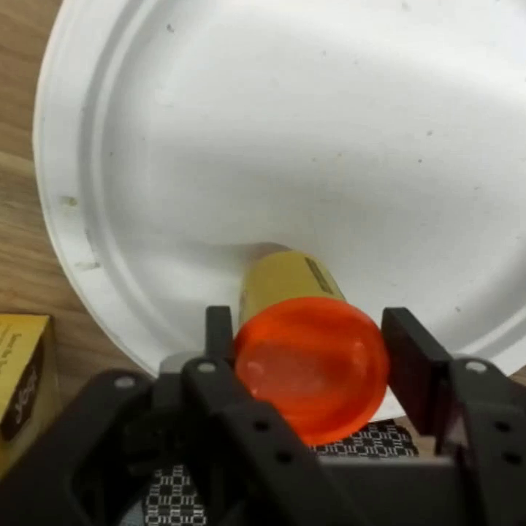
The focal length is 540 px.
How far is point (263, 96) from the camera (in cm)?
18.7
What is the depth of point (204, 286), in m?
0.222
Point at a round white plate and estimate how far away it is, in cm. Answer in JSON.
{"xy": [428, 139], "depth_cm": 19.3}
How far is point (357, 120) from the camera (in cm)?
19.1
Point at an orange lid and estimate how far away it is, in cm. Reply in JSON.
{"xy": [311, 353], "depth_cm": 15.6}
